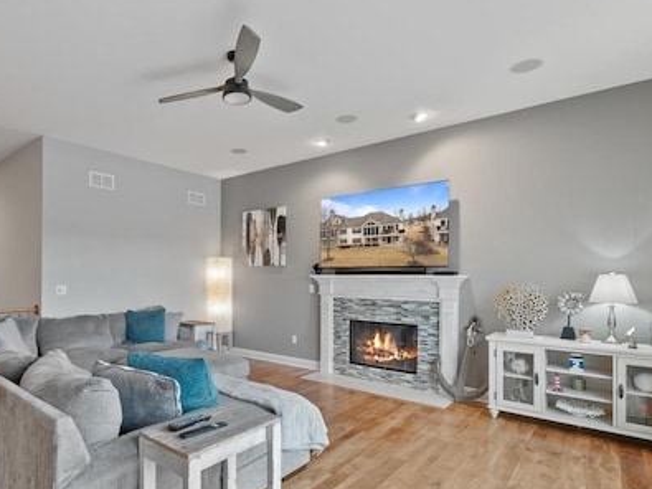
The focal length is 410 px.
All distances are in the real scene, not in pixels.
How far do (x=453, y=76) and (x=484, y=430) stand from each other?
10.0 ft

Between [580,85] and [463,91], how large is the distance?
0.99 metres

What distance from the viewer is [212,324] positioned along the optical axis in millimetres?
5738

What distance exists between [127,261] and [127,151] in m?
1.51

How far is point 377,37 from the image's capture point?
310cm

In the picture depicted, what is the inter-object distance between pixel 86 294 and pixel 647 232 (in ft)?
19.7

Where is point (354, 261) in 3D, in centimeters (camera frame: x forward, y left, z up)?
(551, -31, -25)

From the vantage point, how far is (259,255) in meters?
6.46

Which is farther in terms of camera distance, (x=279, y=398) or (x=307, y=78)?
(x=307, y=78)

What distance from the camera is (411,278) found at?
196 inches

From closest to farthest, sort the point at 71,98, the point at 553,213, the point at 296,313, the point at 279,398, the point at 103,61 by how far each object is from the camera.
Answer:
the point at 279,398
the point at 103,61
the point at 71,98
the point at 553,213
the point at 296,313

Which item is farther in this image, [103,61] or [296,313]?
[296,313]

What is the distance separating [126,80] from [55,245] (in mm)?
2468

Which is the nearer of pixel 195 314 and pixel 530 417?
pixel 530 417

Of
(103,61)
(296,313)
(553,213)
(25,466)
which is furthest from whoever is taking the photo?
(296,313)

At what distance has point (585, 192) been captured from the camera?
4.30 metres

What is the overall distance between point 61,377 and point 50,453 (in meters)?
0.44

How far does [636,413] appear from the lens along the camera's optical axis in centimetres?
359

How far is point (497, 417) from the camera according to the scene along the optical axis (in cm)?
412

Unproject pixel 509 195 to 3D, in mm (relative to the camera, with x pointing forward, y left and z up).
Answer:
(4662, -1842, 477)

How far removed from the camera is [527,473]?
2.95 metres

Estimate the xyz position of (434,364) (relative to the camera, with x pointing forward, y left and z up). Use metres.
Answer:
(4.80, -1.19, -1.38)

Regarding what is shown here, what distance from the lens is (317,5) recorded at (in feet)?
8.88
